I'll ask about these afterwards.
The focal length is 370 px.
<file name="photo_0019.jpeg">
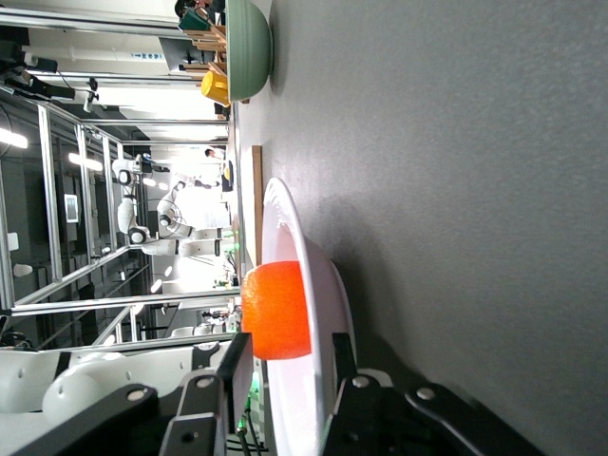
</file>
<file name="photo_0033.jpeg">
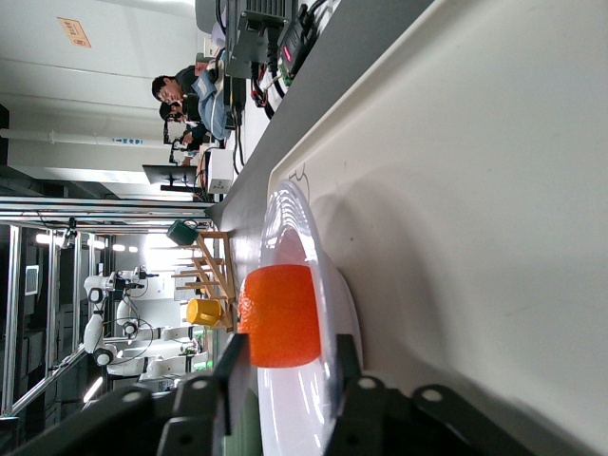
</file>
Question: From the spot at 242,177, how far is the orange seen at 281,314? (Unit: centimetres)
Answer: Around 64.6cm.

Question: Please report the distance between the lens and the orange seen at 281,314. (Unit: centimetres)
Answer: Roughly 19.5cm from the viewpoint.

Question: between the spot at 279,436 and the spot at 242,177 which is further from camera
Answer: The farther one is the spot at 242,177.

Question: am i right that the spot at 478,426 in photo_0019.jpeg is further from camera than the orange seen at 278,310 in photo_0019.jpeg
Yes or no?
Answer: no

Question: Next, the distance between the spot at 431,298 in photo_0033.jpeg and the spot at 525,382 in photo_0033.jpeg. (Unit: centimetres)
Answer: About 4.8cm apart.

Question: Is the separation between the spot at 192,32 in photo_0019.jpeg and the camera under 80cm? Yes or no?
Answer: no

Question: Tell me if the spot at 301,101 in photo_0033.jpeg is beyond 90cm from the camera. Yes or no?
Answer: no

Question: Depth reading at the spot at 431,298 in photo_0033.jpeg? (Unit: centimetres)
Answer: I'd say 14.5cm.

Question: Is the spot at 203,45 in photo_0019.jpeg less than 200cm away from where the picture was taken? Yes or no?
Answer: yes

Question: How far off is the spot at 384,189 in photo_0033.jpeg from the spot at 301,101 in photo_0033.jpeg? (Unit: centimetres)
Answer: Close to 21.0cm.

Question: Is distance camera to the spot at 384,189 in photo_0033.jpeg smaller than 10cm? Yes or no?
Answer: no

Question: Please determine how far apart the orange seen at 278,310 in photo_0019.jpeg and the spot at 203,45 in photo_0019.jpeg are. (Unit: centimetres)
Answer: The distance is about 98.5cm.

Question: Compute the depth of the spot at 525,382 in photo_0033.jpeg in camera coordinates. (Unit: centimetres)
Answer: Maybe 10.2cm.

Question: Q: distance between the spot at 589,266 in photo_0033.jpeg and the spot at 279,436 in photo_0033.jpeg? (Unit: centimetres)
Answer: 24.3cm or so.

